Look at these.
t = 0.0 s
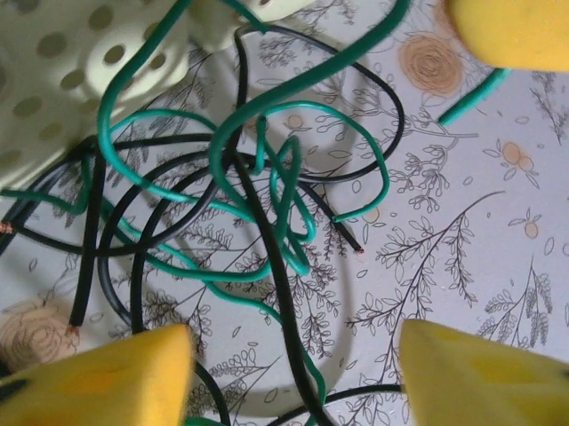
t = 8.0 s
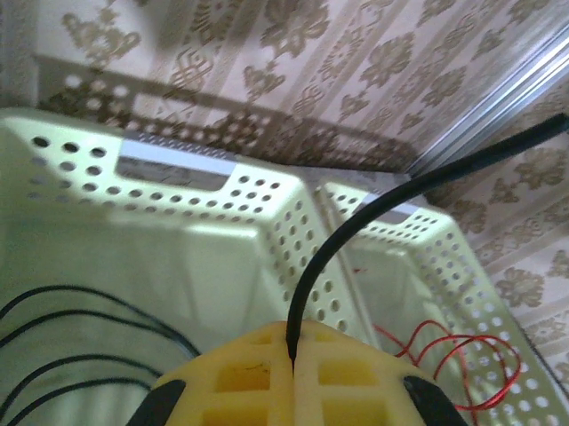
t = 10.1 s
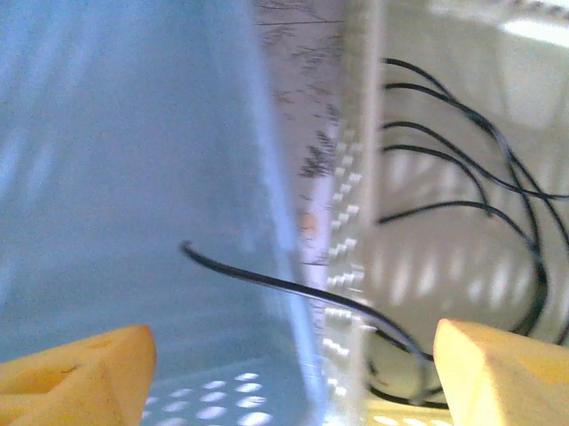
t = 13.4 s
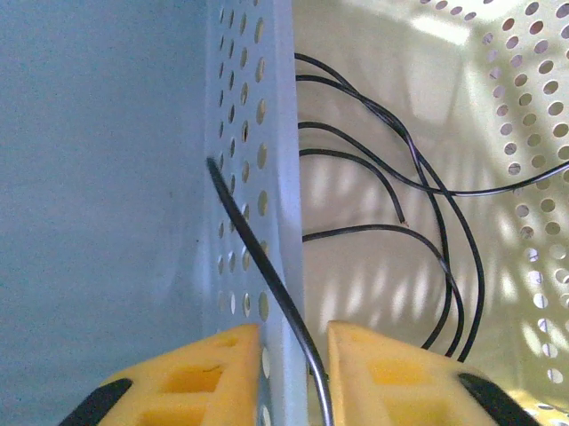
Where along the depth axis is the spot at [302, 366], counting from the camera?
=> 3.1 in
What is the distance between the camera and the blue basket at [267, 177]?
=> 3.7 in
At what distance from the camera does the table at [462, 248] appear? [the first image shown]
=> 6.5 in
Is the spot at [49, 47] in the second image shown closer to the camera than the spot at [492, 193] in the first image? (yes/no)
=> no
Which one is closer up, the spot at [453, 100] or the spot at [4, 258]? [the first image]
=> the spot at [4, 258]
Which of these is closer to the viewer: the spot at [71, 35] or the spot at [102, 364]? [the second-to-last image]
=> the spot at [102, 364]
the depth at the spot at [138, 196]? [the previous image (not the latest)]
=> 7.4 in
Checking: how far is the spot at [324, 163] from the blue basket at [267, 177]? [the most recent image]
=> 4.2 in
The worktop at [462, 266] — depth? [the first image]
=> 6.4 in
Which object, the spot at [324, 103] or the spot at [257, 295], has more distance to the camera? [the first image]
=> the spot at [324, 103]
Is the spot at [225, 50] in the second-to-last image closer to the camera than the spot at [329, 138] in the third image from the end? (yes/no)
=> yes
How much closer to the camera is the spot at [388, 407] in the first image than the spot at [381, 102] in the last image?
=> 3.4 in
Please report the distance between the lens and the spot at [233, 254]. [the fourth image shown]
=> 4.8 in
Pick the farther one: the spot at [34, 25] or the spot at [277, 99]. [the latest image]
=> the spot at [34, 25]
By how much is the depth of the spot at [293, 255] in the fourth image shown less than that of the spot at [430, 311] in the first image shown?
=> 2.7 in
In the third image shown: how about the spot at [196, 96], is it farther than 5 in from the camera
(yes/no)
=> yes
